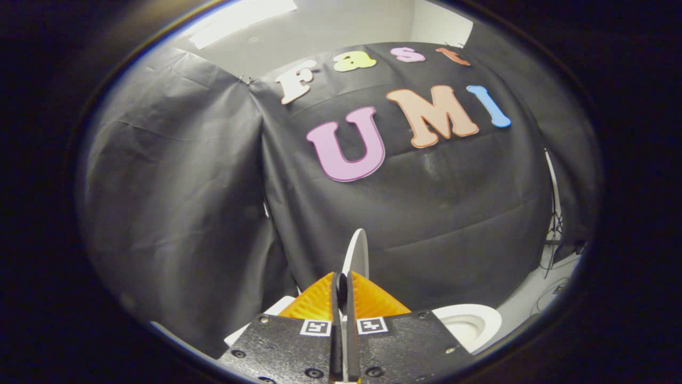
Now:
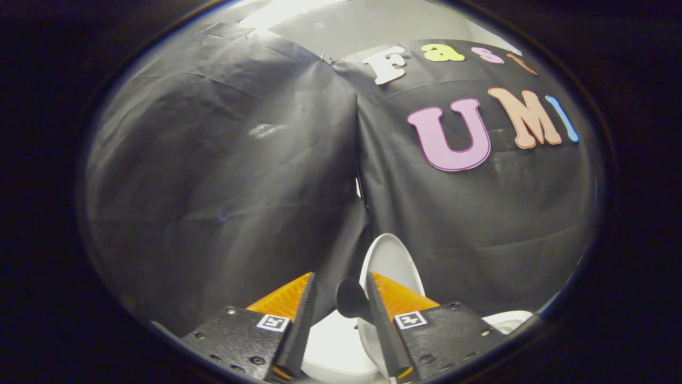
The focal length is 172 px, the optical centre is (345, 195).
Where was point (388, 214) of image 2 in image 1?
[290, 230]
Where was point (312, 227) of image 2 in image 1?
[219, 250]
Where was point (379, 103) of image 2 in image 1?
[284, 122]
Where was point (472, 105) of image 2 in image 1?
[367, 114]
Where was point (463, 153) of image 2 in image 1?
[358, 162]
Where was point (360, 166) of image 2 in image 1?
[265, 188]
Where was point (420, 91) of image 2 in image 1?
[320, 106]
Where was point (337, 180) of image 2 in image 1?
[238, 206]
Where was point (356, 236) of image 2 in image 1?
[266, 251]
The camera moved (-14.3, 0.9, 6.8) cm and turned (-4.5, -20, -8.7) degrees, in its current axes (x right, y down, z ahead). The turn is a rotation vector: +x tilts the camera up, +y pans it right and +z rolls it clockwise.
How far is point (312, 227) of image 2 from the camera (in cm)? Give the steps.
Same point in image 1: (219, 250)
Lens distortion: too large to triangulate
Depth by eye ≈ 38.6 cm
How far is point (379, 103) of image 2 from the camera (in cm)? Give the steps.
Same point in image 1: (284, 122)
Lens distortion: too large to triangulate
Depth by eye ≈ 70.8 cm
